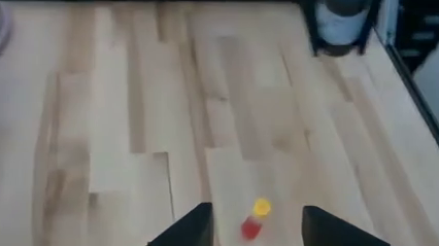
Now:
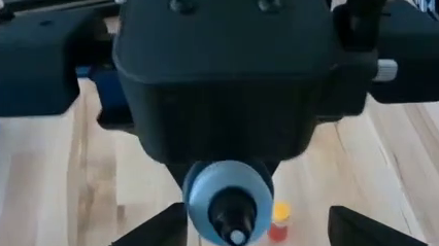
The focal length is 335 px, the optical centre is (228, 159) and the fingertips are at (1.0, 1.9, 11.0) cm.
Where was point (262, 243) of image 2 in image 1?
[235, 238]
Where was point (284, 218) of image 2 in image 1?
[263, 216]
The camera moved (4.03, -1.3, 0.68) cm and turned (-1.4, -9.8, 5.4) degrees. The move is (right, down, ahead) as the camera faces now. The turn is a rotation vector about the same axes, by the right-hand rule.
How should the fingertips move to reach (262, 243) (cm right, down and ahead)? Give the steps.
Match in image 1: (235, 238)
Lens distortion: small
Without the rotation = (235, 238) rotated by (1.4, 9.8, -5.4) degrees = (300, 227)
Parallax in x = 300 - 262 = 38 px
Pixels from centre = 300 - 228 = 72 px
Depth = (focal length * move right - pixels from centre * move ahead) / parallax = (335 * 4.03 - 72 * 0.68) / 38 = (1350.05 - 48.96) / 38 = 1301.09 / 38 = 34.2 cm
Right of the camera = (x - centre x) * depth / focal length = (262 - 228) * 34.2 / 335 = 3.5 cm
Down from the camera = (y - centre y) * depth / focal length = (243 - 159) * 34.2 / 335 = 8.6 cm
Offset = (right, down, depth) - fingertips = (3.5, 8.6, 34.2) - (1.0, 1.9, 11.0) = (2.5, 6.7, 23.2) cm
Would closing now pinch that exact spot? no
